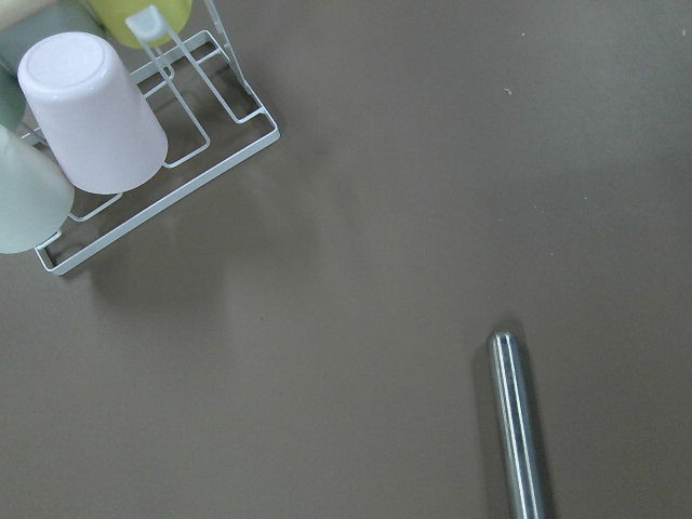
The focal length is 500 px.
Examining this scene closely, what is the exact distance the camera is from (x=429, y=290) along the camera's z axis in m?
0.41

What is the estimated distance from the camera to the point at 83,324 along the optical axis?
1.348ft

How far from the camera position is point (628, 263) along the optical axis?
15.88 inches

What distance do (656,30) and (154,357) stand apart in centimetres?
53.0

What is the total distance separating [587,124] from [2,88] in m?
0.46

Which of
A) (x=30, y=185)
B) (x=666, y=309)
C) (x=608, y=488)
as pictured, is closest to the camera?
(x=30, y=185)

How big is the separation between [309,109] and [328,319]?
19.3 centimetres

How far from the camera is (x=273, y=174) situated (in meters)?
0.44

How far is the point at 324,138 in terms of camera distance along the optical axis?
447 millimetres

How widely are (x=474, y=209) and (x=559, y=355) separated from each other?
0.13 metres

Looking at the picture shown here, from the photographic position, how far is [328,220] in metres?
0.43

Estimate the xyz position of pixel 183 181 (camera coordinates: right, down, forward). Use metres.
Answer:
(-0.143, -0.071, 0.441)

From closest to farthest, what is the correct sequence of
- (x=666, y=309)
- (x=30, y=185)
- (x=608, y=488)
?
(x=30, y=185) < (x=608, y=488) < (x=666, y=309)

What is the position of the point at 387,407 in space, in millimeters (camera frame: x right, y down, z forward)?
(31, 110, 382)

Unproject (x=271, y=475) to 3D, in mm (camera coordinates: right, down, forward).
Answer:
(-55, 158, 372)

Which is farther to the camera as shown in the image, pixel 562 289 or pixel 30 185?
pixel 562 289

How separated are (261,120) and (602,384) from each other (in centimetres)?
35.6

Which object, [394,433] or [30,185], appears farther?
[394,433]

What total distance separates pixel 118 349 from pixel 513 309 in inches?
12.46

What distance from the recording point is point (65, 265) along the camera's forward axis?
0.42 m

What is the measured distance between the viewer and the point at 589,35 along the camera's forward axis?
463 mm

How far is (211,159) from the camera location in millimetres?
445

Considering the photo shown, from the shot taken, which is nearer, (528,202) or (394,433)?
(394,433)
